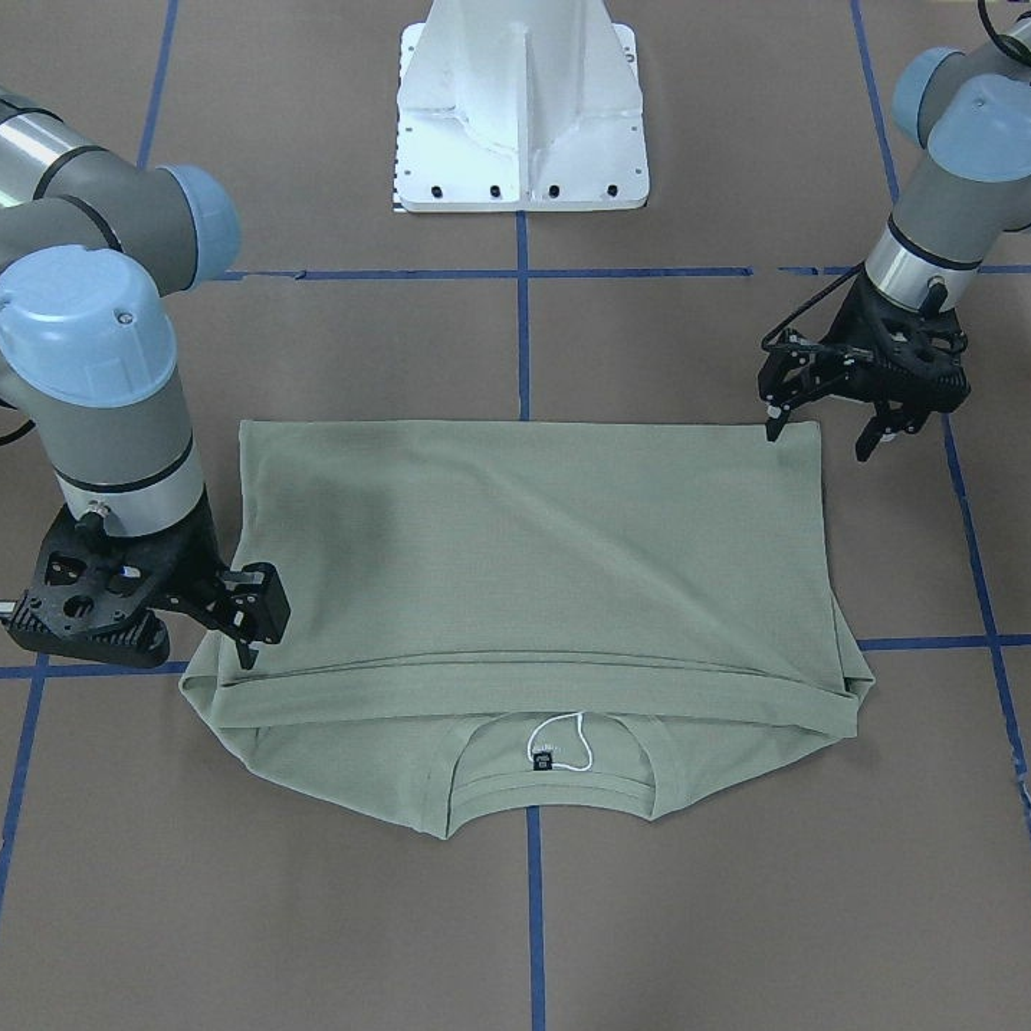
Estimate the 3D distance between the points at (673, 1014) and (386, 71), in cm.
99.0
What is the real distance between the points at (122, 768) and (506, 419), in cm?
43.5
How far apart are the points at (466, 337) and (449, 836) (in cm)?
46.6
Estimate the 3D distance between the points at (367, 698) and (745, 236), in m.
0.600
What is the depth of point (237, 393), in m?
0.929
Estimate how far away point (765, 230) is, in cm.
103.0
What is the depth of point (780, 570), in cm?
85.6
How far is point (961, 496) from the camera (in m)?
0.919
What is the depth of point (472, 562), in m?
0.857
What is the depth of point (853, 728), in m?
0.786
